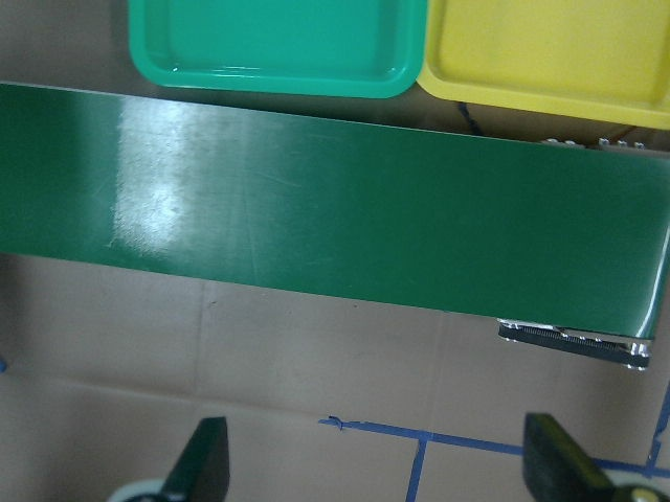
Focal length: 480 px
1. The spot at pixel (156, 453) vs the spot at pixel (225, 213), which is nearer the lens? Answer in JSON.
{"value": "spot at pixel (225, 213)"}
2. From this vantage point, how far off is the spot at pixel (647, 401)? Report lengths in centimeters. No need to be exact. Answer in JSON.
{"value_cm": 49}
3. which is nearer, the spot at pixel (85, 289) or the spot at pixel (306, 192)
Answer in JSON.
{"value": "spot at pixel (306, 192)"}
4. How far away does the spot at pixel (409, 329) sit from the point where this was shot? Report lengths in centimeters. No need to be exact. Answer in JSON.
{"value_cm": 50}
